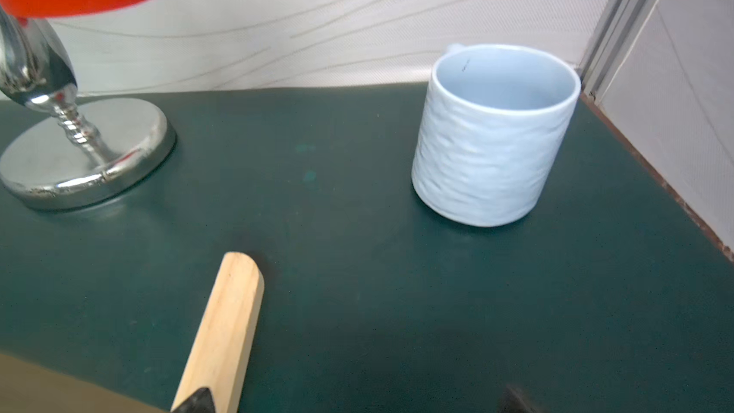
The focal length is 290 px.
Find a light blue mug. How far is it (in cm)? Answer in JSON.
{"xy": [503, 92], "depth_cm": 23.3}
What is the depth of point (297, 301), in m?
0.206
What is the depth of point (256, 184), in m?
0.287
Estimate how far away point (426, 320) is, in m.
0.194
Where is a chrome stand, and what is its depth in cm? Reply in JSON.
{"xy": [57, 173], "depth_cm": 27.5}
